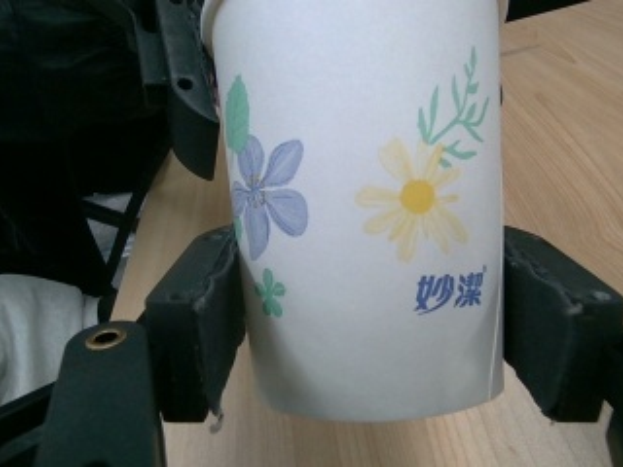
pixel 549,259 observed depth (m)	0.077
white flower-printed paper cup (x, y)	361,195
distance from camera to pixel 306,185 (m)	0.069
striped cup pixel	no striped cup in view
